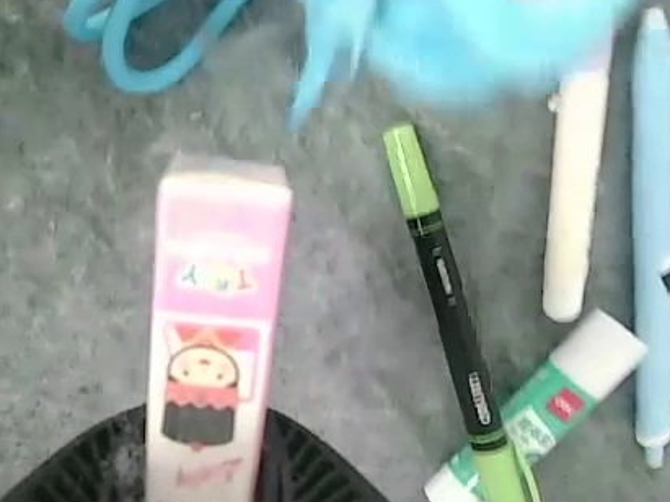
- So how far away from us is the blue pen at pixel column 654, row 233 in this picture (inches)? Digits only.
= 8.6
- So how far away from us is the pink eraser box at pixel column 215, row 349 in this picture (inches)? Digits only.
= 4.3
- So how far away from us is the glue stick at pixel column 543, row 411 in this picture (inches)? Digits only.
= 9.0
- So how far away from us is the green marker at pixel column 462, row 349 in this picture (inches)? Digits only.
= 8.6
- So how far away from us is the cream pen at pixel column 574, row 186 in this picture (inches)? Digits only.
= 8.3
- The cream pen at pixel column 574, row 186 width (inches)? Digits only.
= 0.5
